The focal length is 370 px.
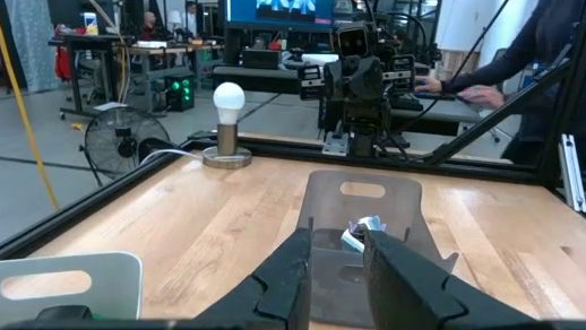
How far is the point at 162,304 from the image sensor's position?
34.1 cm

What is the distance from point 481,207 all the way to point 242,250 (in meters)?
0.398

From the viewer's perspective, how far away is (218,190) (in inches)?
23.58

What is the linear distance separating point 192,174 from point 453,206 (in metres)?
0.447

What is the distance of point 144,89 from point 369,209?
520.9 cm

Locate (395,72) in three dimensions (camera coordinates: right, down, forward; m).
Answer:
(0.159, -0.143, 0.571)

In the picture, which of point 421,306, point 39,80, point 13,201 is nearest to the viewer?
point 421,306

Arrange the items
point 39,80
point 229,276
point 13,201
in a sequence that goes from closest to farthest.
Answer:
point 229,276 < point 13,201 < point 39,80

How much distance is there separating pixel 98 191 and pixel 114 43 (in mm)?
4810

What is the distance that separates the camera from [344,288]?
299 millimetres

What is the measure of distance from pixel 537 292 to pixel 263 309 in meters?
0.432

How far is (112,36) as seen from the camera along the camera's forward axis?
180.27 inches

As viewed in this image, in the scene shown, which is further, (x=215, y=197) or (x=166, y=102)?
(x=166, y=102)

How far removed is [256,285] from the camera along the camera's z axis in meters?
0.070

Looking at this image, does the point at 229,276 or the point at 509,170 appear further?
the point at 509,170

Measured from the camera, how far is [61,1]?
4.357 m

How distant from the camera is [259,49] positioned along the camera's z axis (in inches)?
45.01

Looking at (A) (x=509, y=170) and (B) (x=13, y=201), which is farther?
(B) (x=13, y=201)

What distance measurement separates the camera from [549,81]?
64.9cm

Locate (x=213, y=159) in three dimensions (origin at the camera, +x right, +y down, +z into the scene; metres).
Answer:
(-0.151, -0.009, 0.702)

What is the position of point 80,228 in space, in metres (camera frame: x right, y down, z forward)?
(-0.267, 0.081, 0.462)

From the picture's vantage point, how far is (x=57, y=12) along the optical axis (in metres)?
4.365

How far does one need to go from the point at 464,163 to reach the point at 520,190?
0.124m
